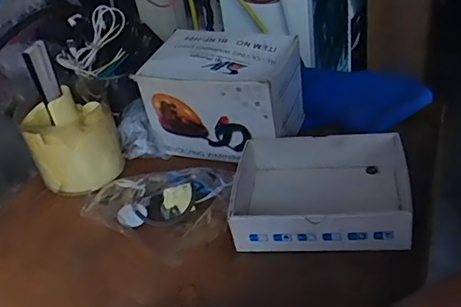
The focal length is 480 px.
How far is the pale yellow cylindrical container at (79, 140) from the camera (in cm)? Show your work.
Endpoints: (61, 85), (106, 183)
True size: about 15.8 cm
Apparent size = sqrt((106 - 61)^2 + (183 - 85)^2) = 108 px
Depth = focal length * true size / apparent size = 480 * 15.8 / 108 = 70.2 cm
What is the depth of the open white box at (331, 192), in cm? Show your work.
Endpoints: (229, 198), (410, 191)
True size: about 22.5 cm
Apparent size = sqrt((410 - 229)^2 + (198 - 191)^2) = 181 px
Depth = focal length * true size / apparent size = 480 * 22.5 / 181 = 59.7 cm
